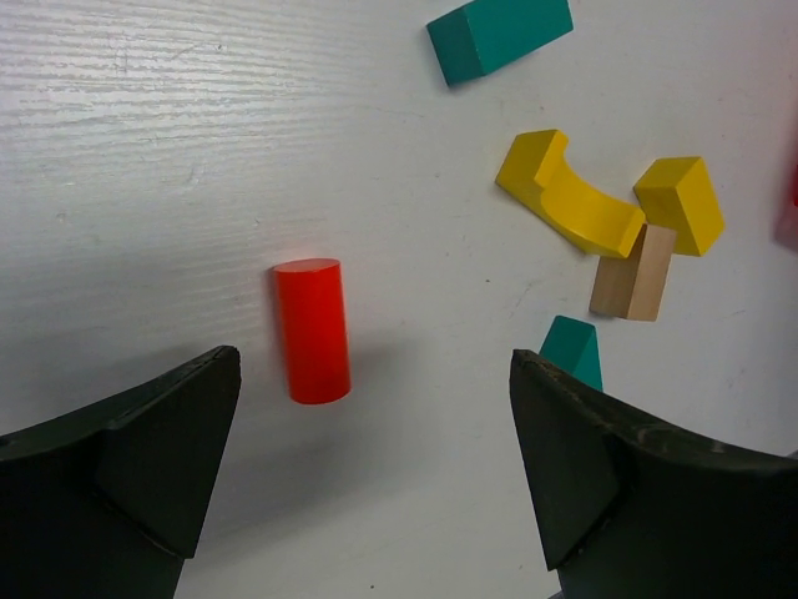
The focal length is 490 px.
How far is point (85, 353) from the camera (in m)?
0.159
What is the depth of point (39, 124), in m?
0.142
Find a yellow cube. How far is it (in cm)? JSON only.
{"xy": [675, 192], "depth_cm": 25.0}
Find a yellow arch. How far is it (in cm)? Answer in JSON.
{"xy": [600, 224], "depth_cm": 23.8}
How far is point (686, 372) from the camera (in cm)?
33.2
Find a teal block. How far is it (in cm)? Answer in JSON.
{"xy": [486, 34], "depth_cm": 17.8}
